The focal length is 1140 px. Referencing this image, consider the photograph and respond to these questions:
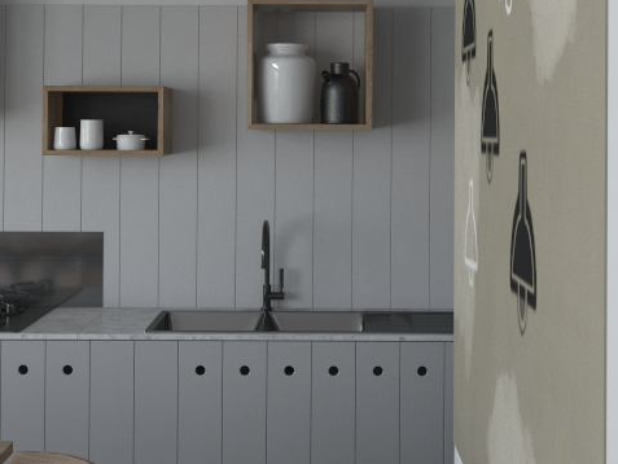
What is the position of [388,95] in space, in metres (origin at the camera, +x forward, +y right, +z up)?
(4.48, 0.31, 0.54)

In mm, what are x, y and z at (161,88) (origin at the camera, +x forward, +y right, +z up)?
(4247, -552, 534)

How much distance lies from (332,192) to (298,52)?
1.94 ft

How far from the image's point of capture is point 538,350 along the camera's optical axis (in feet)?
4.98

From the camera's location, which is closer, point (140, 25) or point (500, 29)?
point (500, 29)

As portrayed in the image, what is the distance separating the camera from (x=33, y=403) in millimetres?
4029

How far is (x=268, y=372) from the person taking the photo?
13.2 feet

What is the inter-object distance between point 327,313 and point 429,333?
560 millimetres

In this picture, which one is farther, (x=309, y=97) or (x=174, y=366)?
(x=309, y=97)

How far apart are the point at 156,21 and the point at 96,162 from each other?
23.8 inches

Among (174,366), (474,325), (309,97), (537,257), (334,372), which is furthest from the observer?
(334,372)

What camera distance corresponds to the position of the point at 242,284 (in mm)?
4558

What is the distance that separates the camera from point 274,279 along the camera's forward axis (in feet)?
14.9

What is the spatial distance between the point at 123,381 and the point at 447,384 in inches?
43.9

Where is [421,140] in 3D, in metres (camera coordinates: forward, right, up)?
(4.50, 0.44, 0.36)

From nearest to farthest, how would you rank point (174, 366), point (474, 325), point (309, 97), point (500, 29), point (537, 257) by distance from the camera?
point (537, 257) → point (500, 29) → point (474, 325) → point (174, 366) → point (309, 97)

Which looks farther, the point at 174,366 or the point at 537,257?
the point at 174,366

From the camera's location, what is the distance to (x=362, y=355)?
13.1 feet

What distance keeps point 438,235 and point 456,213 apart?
213 cm

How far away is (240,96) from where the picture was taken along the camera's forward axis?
177 inches

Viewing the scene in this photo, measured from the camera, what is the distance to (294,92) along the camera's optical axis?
13.9 feet

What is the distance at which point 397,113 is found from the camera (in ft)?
14.7

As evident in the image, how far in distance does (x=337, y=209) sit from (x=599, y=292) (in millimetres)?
3356
